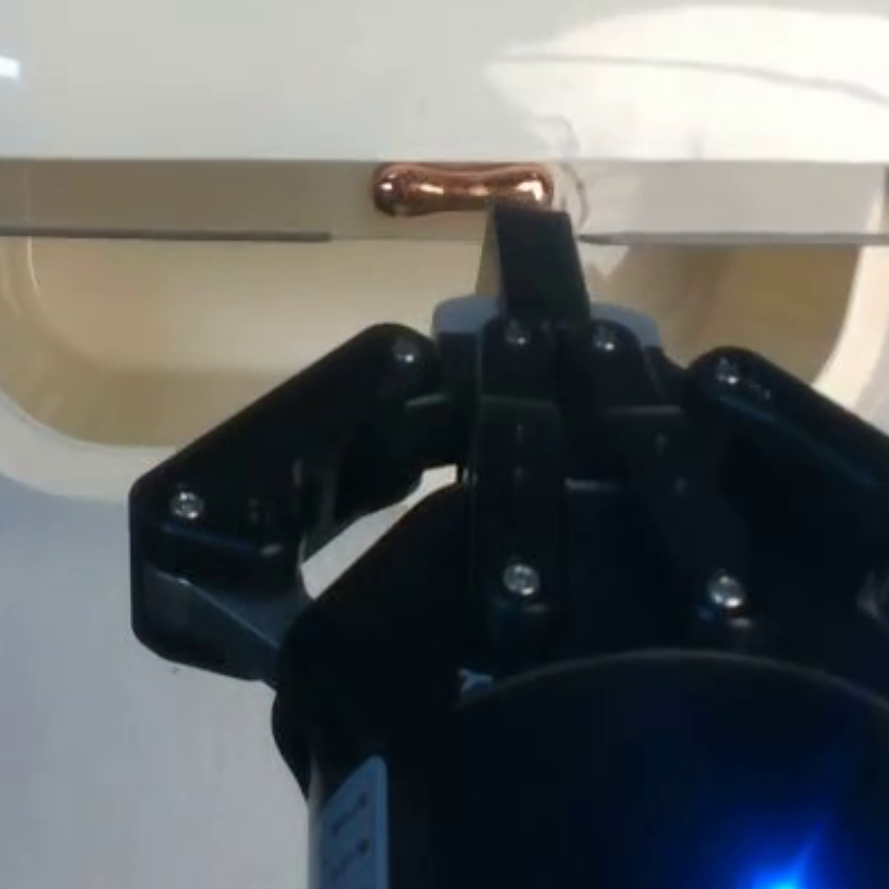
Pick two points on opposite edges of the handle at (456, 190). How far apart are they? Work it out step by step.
True size ≈ 4.4 cm
Opposite edges: (372, 190), (554, 190)
Apparent size = 554 - 372 = 182 px
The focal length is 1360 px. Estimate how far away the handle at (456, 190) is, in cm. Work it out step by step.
Depth = focal length · true size / apparent size = 1360 · 4.4 / 182 = 32.9 cm
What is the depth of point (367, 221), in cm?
33.8
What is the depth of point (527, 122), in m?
0.329
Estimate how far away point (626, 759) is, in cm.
11.5
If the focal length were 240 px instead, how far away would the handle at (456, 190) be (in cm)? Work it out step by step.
Depth = focal length · true size / apparent size = 240 · 4.4 / 182 = 5.8 cm
